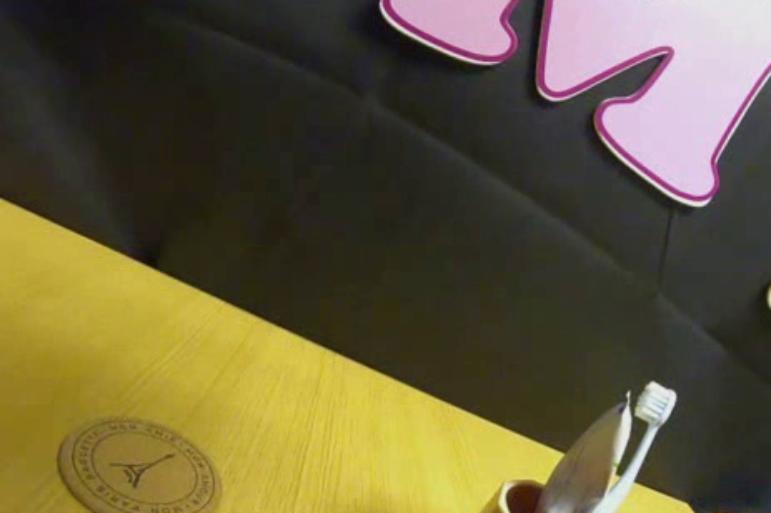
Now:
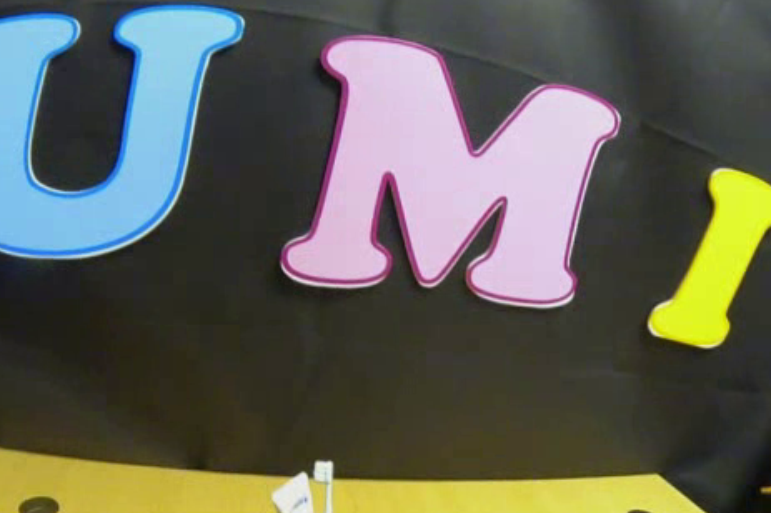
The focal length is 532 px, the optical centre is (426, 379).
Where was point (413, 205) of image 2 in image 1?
[565, 8]
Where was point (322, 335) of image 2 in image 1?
[387, 107]
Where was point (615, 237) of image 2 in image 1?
[769, 166]
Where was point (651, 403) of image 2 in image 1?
[722, 408]
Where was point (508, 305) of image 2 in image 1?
[633, 172]
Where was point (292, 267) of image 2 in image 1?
[392, 7]
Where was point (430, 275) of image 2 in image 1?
[555, 87]
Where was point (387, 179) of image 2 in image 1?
out of view
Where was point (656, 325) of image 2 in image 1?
out of view
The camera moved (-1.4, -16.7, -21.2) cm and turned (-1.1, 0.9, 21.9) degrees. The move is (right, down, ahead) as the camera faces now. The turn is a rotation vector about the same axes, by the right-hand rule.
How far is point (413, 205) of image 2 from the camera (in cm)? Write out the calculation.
Same point in image 1: (565, 8)
Lens distortion: too large to triangulate
Depth by eye ≈ 54.7 cm
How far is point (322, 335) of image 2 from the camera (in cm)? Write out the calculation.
Same point in image 1: (387, 107)
Lens distortion: too large to triangulate
Depth by eye ≈ 60.3 cm
